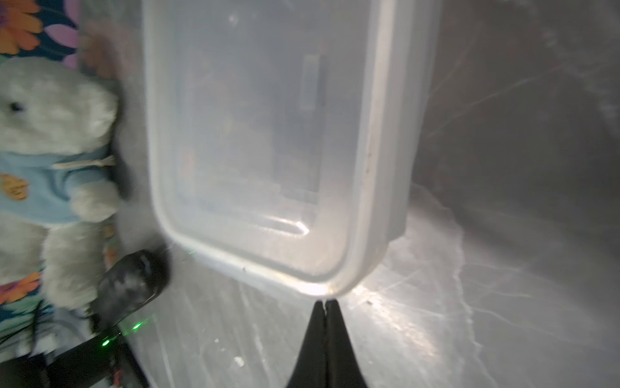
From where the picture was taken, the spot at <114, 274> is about 27.0 centimeters away.
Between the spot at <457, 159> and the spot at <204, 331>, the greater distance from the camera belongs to the spot at <204, 331>.
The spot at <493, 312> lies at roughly 11.8 centimeters from the camera.
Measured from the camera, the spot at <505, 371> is 11.8 centimeters away.
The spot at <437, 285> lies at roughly 13.0 centimeters from the camera.
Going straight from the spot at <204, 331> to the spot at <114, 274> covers 13.8 centimeters.
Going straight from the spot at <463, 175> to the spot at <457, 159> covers 0.9 centimeters.
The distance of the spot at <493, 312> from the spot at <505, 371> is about 3.1 centimeters.
